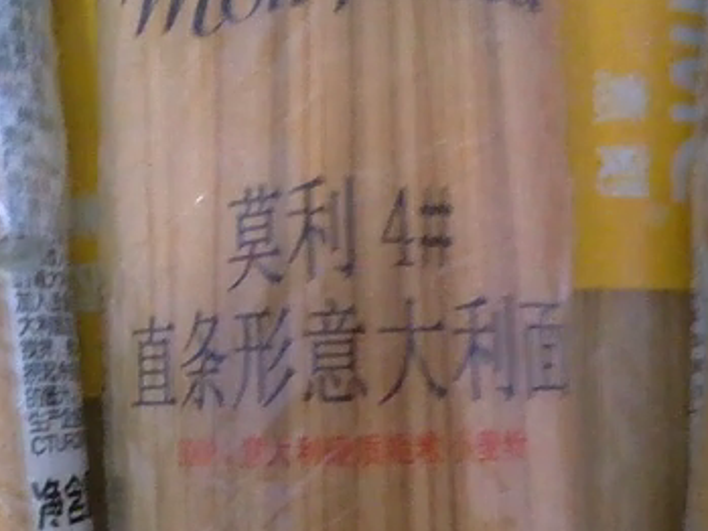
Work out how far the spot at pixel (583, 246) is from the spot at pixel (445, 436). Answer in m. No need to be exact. 0.05 meters.
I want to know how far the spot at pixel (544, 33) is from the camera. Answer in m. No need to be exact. 0.12 meters.
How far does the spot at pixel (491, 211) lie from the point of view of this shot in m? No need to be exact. 0.11 meters.
